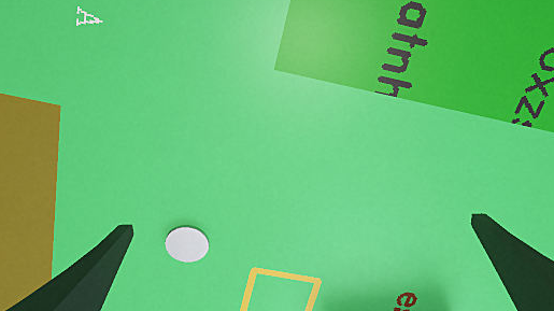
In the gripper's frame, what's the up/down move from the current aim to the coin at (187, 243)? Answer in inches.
2.5 down
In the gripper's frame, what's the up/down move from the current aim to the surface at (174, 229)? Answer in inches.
2.1 down
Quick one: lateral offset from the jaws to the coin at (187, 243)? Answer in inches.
2.2 left
